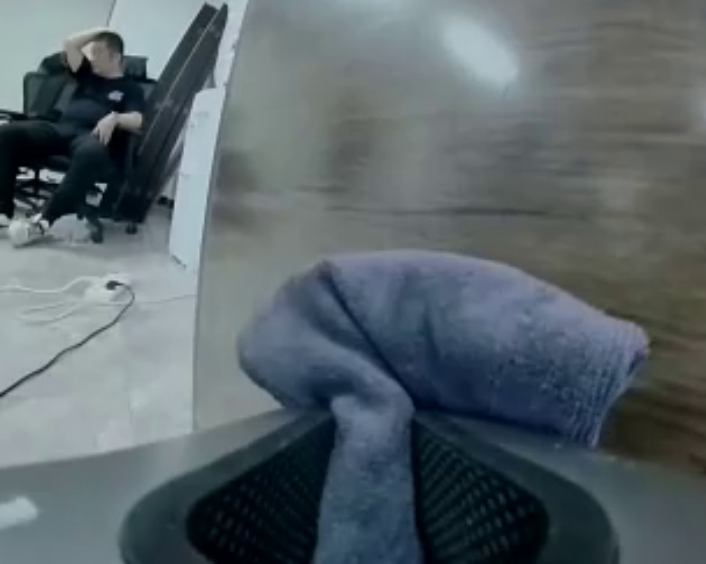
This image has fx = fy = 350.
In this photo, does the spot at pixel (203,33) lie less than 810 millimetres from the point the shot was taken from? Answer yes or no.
no
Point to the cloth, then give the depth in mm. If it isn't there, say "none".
(440,342), 100 millimetres
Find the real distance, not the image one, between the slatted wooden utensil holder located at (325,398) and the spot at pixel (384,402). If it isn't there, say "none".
none
